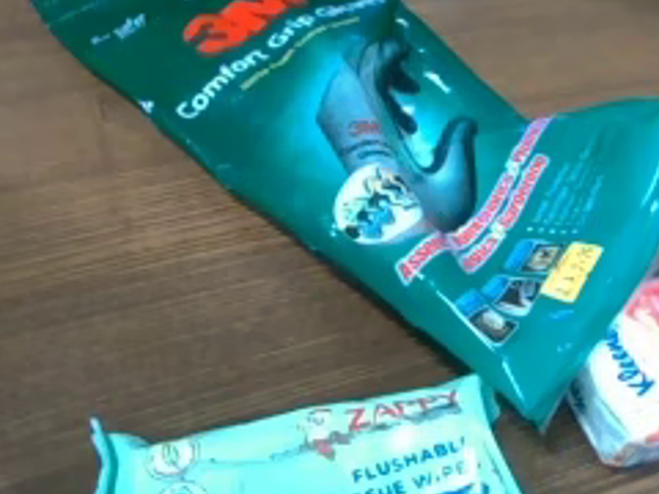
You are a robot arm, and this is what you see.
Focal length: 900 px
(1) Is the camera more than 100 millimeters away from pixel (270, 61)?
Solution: yep
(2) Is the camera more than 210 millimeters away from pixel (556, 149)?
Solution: yep
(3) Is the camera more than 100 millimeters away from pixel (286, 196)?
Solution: yep
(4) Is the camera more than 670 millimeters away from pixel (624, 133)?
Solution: nope
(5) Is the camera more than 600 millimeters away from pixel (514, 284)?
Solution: nope
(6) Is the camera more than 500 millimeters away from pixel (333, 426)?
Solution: nope
